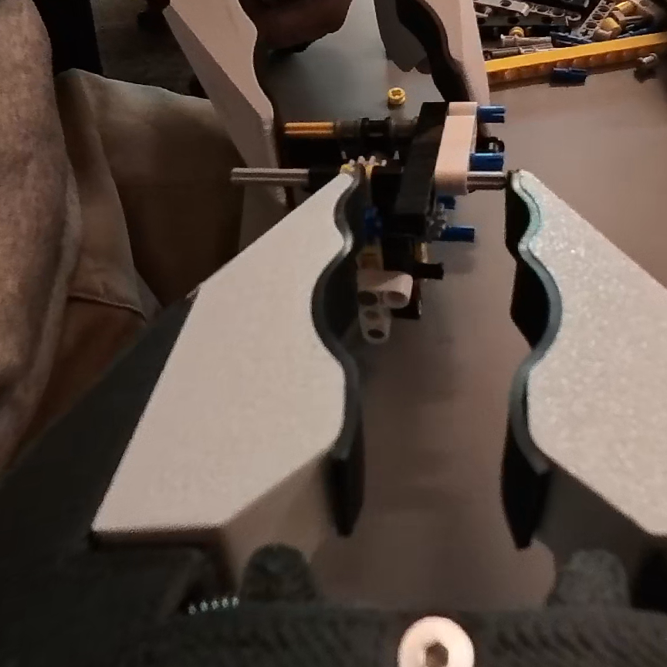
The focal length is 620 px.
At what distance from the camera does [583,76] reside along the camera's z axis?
9.83 inches

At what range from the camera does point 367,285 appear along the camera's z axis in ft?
0.541

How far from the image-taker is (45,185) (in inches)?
10.02

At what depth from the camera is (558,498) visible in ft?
0.234

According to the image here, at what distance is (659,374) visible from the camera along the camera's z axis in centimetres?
7.6
